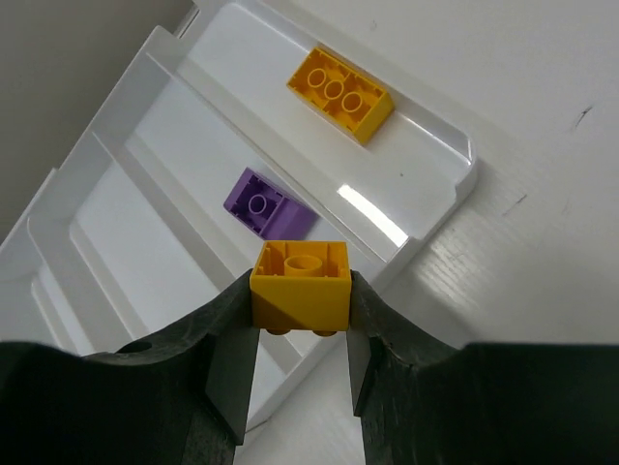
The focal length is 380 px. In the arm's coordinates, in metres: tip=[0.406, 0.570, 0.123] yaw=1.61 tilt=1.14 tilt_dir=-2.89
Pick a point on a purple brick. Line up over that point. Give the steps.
Purple brick: pixel (261, 205)
Spot straight below the gripper: (303, 278)
Gap right in the picture ≈ -0.067 m
Gap up in the picture ≈ 0.057 m
Picture right, in the arm's axes = (cos(yaw), sin(yaw)) = (cos(1.61), sin(1.61)) = (-0.039, 0.999)
Picture up, in the arm's axes = (-sin(yaw), cos(yaw)) = (-0.999, -0.039)
Move = gap right × picture right + gap up × picture up = -0.067 × (-0.039, 0.999) + 0.057 × (-0.999, -0.039) = (-0.054, -0.069) m
Goal = tip + move = (0.406, 0.570) + (-0.054, -0.069) = (0.352, 0.501) m
Distance to move = √((-0.054)² + (-0.069)²) = 0.088 m
Already lined up (within 0.02 m)? 0.088 ≥ 0.02, so no
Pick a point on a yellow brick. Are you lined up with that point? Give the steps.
Yellow brick: pixel (300, 281)
Spot straight below the gripper: (303, 278)
Gap right in the picture ≈ 0.013 m
Gap up in the picture ≈ -0.004 m
Picture right, in the arm's axes = (cos(yaw), sin(yaw)) = (cos(1.61), sin(1.61)) = (-0.039, 0.999)
Picture up, in the arm's axes = (-sin(yaw), cos(yaw)) = (-0.999, -0.039)
Move = gap right × picture right + gap up × picture up = 0.013 × (-0.039, 0.999) + (-0.004) × (-0.999, -0.039) = (0.003, 0.013) m
Goal = tip + move = (0.406, 0.570) + (0.003, 0.013) = (0.409, 0.583) m
Distance to move = √(0.003² + 0.013²) = 0.013 m
Lined up (within 0.02 m)? 0.013 < 0.02, so yes
